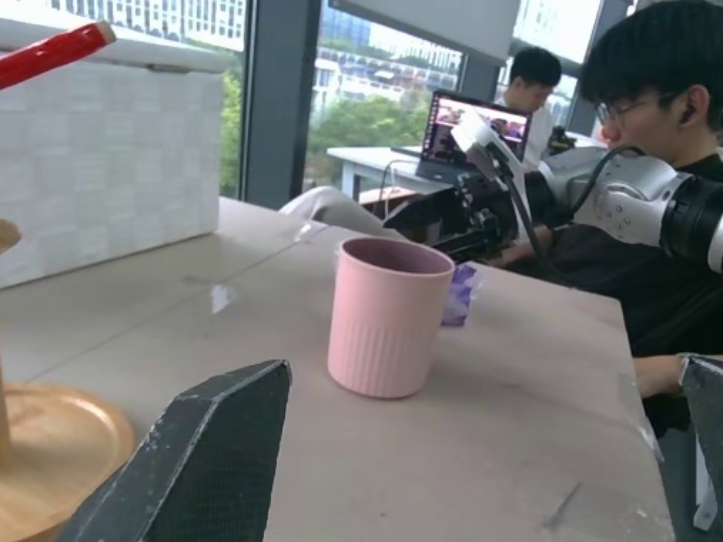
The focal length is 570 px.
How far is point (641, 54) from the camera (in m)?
0.831
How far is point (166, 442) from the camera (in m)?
0.067
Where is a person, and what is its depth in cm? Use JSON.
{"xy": [663, 100], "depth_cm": 84.6}
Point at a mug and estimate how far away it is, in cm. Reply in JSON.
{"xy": [390, 315], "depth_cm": 37.5}
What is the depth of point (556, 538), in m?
0.308
